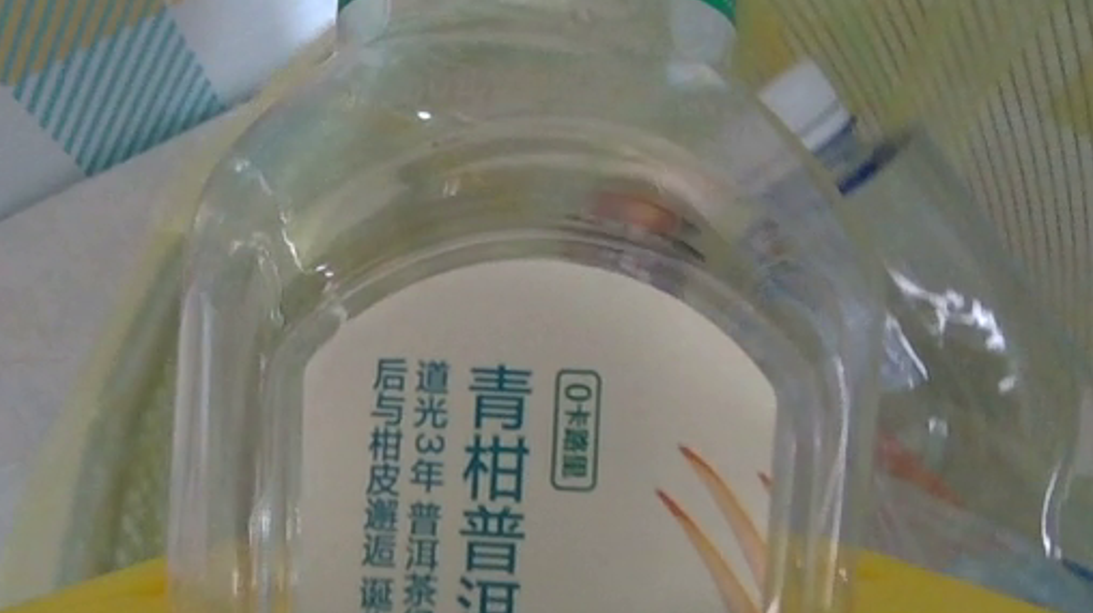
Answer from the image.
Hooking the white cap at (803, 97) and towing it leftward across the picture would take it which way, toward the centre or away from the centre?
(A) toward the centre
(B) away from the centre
(A) toward the centre
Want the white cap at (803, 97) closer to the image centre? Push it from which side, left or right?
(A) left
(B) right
(B) right
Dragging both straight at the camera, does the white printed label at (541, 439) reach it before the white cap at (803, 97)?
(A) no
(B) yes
(B) yes
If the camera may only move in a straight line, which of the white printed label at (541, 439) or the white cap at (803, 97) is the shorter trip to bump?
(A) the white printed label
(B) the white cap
(A) the white printed label
